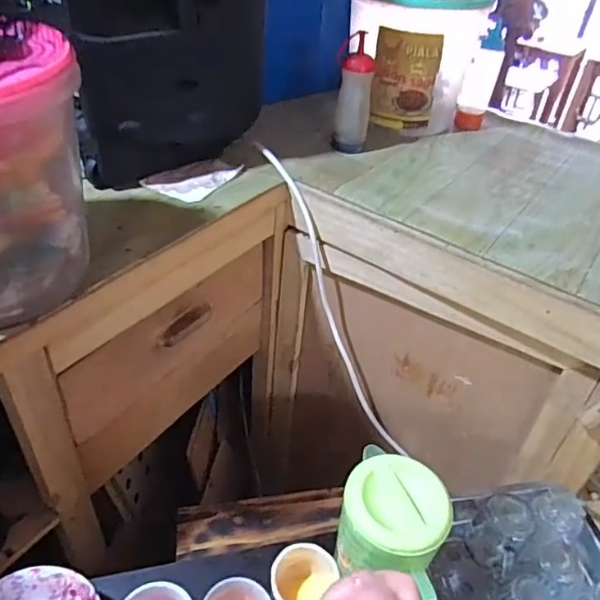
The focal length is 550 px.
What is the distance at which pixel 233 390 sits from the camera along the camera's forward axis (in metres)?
1.11

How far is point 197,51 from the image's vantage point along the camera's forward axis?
742mm

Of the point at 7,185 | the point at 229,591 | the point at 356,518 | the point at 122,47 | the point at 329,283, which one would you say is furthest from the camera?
the point at 329,283

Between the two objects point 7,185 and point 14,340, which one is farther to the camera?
point 14,340

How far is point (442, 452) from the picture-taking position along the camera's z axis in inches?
37.56

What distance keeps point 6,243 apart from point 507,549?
0.66 meters

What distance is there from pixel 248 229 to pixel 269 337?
0.28 m

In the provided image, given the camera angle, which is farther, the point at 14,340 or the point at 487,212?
the point at 487,212

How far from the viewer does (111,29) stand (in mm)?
673

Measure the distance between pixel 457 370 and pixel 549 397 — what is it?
0.452 feet

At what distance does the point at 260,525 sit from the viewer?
0.84m

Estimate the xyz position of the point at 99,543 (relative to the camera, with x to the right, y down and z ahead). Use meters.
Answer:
(-0.306, 0.371, 0.833)

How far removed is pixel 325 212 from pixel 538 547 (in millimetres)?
532

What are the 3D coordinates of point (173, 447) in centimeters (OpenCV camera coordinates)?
(-25.1, 29.3, 108.2)

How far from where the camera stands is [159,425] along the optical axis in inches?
35.06

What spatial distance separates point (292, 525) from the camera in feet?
2.76

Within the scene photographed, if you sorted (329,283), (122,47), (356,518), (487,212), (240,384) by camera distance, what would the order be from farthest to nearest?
(240,384) → (329,283) → (487,212) → (122,47) → (356,518)

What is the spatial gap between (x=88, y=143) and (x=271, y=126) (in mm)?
364

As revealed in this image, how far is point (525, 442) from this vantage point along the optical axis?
0.85 meters

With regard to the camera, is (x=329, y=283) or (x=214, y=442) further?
(x=214, y=442)

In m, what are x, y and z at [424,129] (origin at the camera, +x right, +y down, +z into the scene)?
(0.236, -0.323, 1.037)

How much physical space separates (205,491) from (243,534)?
14.5cm

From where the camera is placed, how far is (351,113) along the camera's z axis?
906mm
